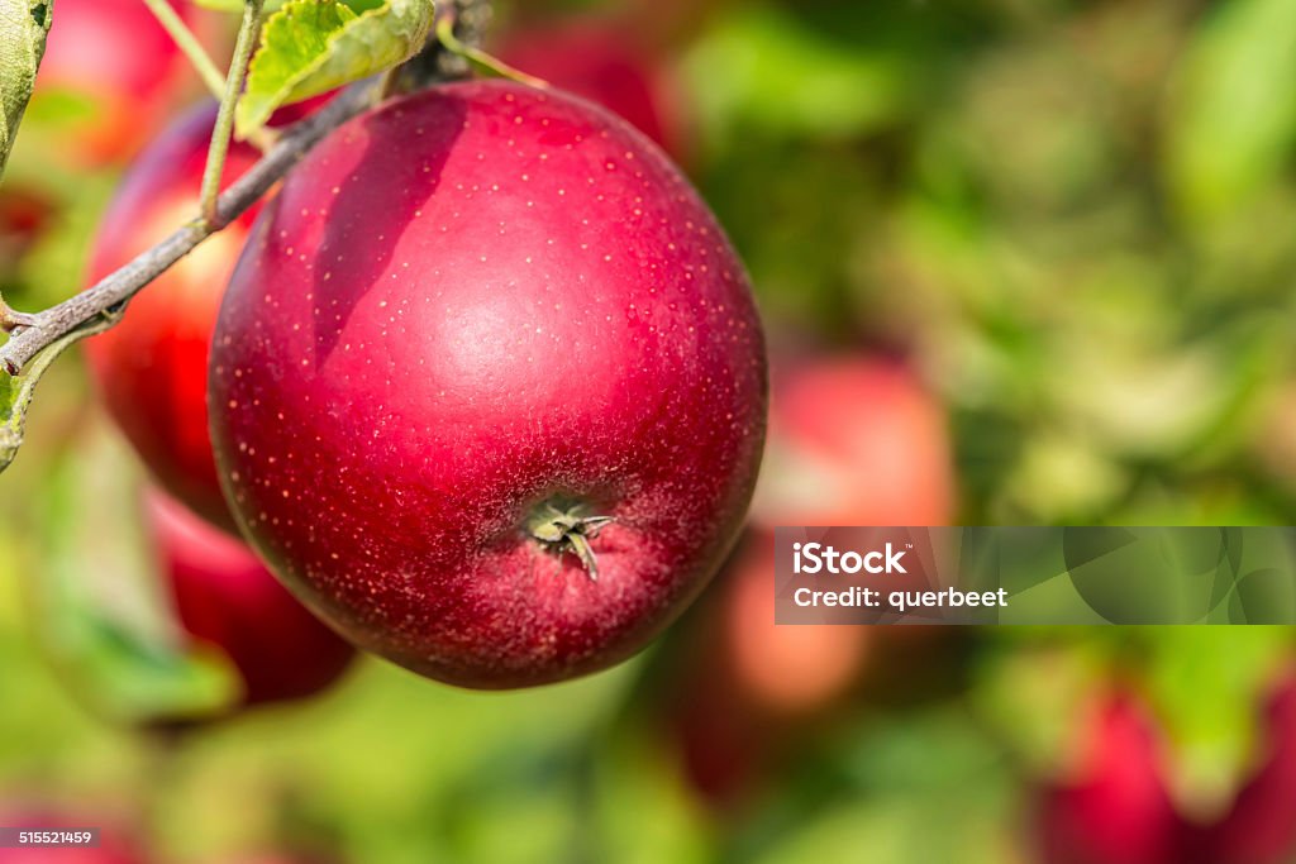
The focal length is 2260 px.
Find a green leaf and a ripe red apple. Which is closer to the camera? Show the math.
Green leaf: at (114, 597), depth ~ 41.1 cm
Ripe red apple: at (490, 386), depth ~ 26.1 cm
Comparison: 26.1 < 41.1
Closer: ripe red apple
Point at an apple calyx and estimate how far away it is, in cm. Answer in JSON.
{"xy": [568, 531], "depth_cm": 27.4}
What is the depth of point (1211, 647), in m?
0.441
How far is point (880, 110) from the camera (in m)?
0.483
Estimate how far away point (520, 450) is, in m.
0.263
